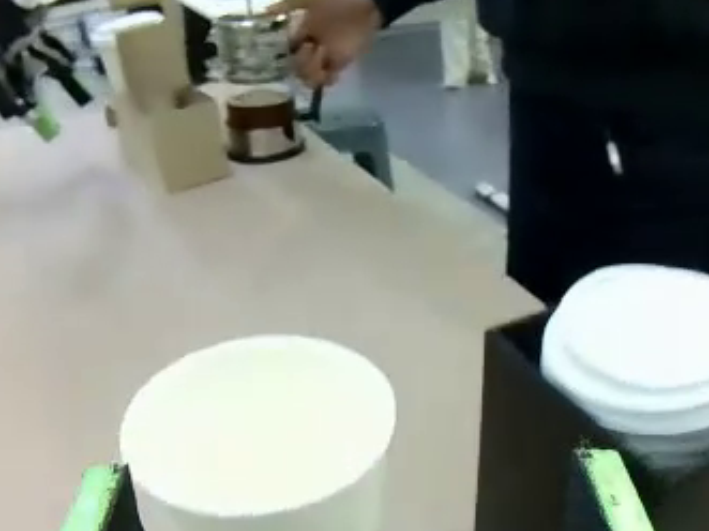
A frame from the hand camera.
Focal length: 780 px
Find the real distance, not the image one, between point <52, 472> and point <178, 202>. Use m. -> Around 0.416 meters.
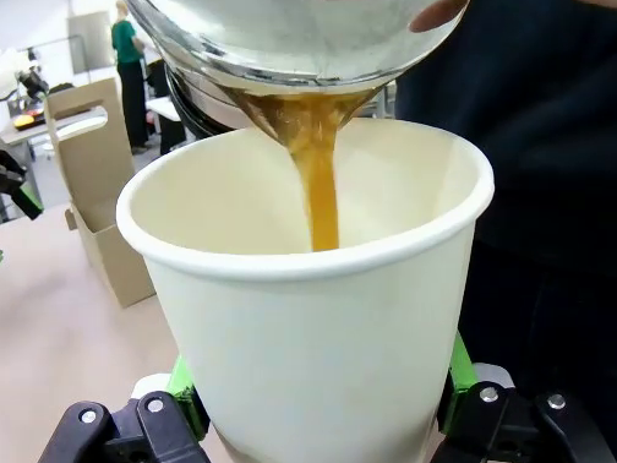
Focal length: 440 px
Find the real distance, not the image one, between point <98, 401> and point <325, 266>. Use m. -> Around 0.336 meters.
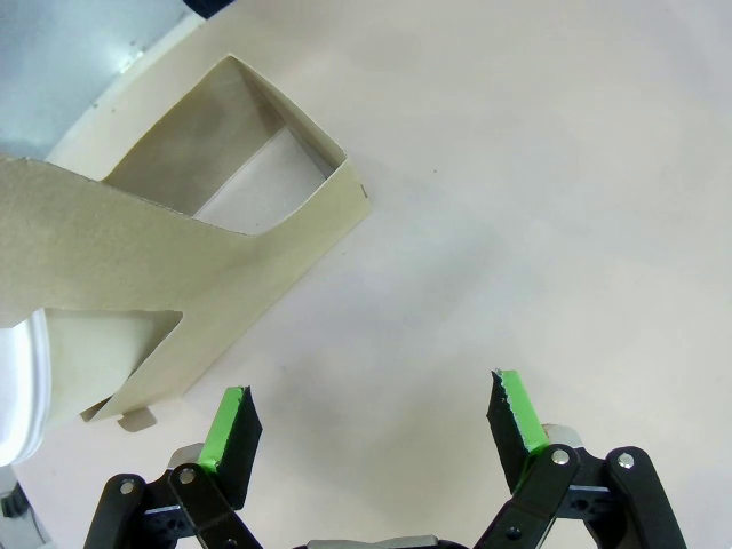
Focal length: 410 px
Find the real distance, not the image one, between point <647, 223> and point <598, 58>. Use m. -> Around 0.123 meters.
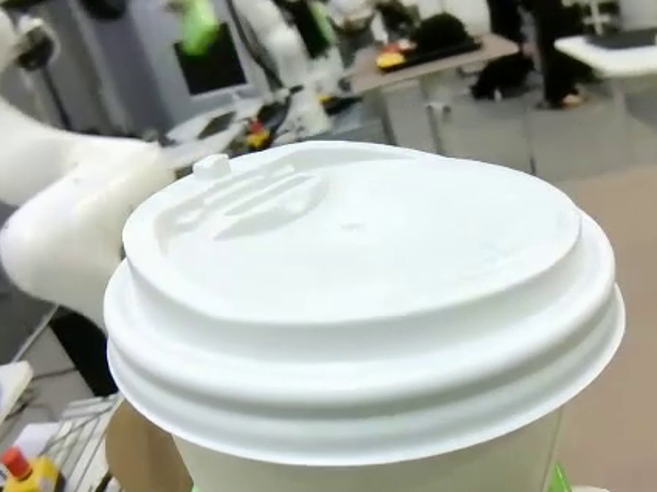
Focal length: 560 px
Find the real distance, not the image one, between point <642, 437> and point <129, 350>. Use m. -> Around 0.408 meters.
